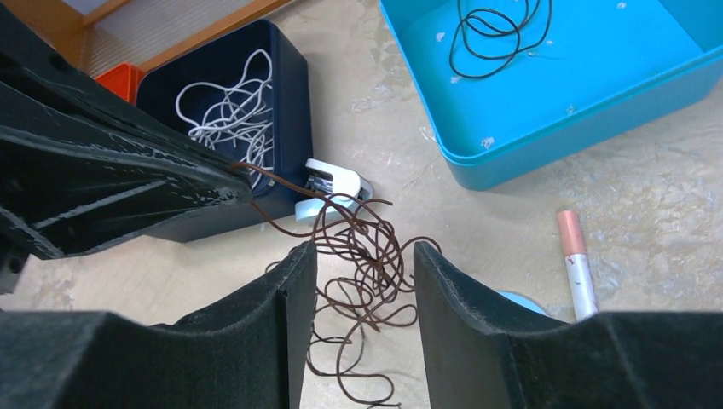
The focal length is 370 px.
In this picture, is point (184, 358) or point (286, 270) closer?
point (184, 358)

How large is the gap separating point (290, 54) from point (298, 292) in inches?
12.25

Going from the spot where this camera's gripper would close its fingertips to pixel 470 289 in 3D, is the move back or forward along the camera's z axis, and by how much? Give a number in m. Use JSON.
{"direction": "back", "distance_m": 0.057}

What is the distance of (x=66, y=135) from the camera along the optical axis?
0.121m

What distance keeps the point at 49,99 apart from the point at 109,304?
0.373 metres

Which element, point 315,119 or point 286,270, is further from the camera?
point 315,119

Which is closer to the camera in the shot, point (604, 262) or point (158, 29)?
point (604, 262)

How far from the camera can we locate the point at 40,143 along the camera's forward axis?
0.379 feet

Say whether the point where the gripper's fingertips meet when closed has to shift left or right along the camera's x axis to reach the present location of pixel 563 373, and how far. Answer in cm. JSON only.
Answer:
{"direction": "right", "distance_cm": 2.4}

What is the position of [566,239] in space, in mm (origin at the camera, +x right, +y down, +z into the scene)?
(132, 19, 245)

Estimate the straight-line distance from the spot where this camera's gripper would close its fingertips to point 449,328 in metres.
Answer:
0.070

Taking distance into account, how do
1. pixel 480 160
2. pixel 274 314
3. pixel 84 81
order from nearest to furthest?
pixel 274 314, pixel 84 81, pixel 480 160

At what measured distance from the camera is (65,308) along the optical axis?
445 millimetres

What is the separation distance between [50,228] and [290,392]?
0.395 ft

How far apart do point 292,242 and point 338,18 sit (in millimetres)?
244

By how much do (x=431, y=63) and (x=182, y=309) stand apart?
339mm

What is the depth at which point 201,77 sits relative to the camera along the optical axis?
42.5 centimetres

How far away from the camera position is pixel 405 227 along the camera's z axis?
0.989 feet

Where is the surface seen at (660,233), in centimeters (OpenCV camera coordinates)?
(18.5, 1.4, 23.2)

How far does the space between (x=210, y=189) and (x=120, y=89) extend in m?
0.420

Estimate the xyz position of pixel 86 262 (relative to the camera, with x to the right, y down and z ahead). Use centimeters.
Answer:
(-34.9, 6.5, 45.4)

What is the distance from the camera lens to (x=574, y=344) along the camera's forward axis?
0.040 meters

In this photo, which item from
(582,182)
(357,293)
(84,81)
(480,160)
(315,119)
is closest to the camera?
(84,81)

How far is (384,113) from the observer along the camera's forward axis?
33.9 cm

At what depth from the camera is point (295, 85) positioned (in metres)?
0.354

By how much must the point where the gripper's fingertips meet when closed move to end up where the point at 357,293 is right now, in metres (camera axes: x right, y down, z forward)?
(-0.007, 0.052, 0.152)

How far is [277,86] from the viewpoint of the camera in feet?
1.063
